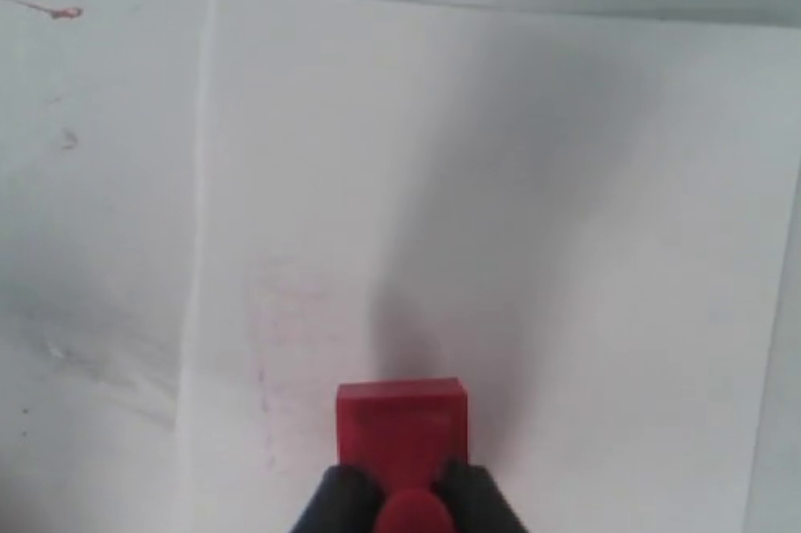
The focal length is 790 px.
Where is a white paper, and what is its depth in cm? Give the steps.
Position in the image: (532, 208)
Endpoints: (197, 298), (766, 358)
Apparent size = √((766 − 197)² + (358 − 298)²) = 572 px
True size ≈ 10.7 cm
Distance = focal length × true size / apparent size = 790 × 10.7 / 572 = 14.8 cm
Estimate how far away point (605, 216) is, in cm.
14.8
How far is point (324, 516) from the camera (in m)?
0.098
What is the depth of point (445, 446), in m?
0.118
